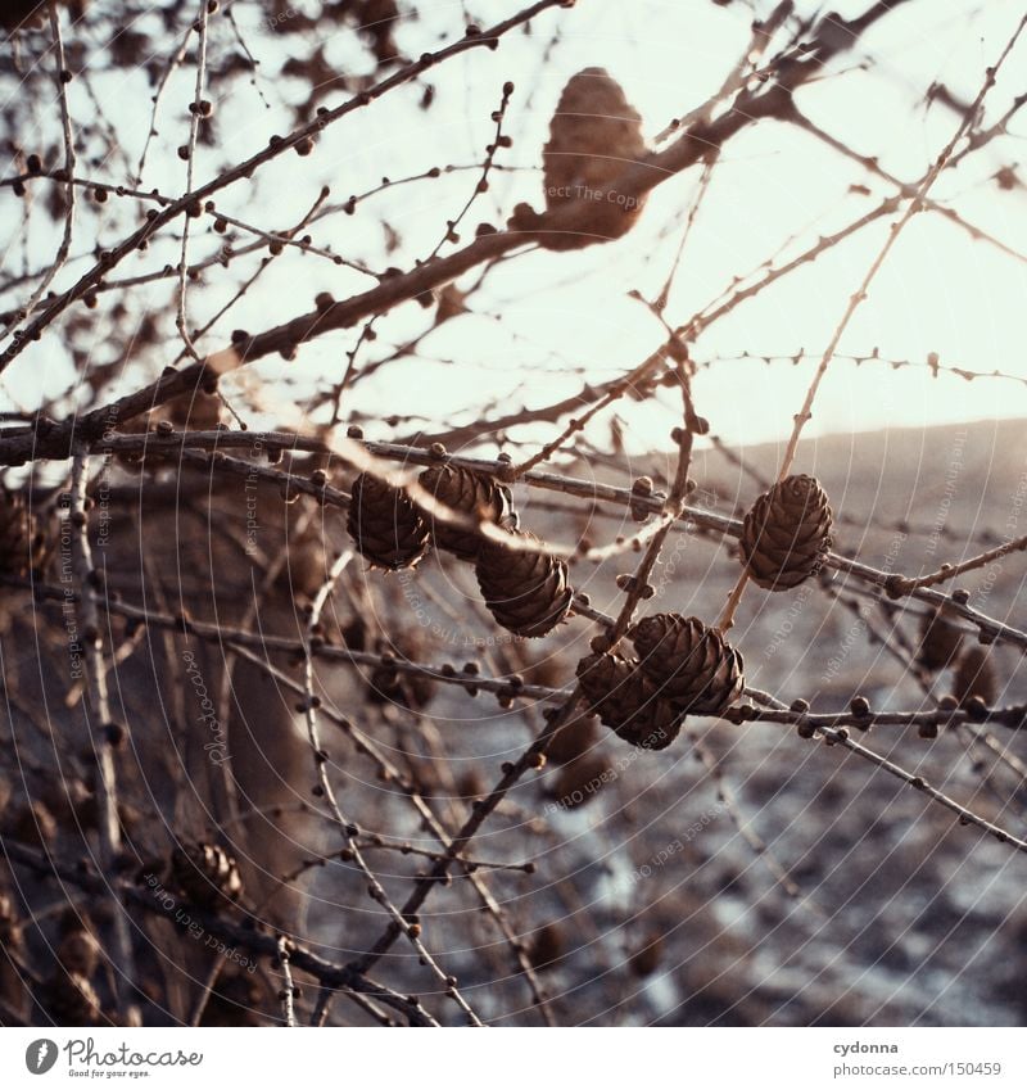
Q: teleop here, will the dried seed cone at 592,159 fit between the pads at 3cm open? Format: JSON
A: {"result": true}
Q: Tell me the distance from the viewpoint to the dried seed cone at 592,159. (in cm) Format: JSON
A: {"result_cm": 30.6}
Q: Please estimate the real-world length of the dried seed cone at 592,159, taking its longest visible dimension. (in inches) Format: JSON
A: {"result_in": 1.3}
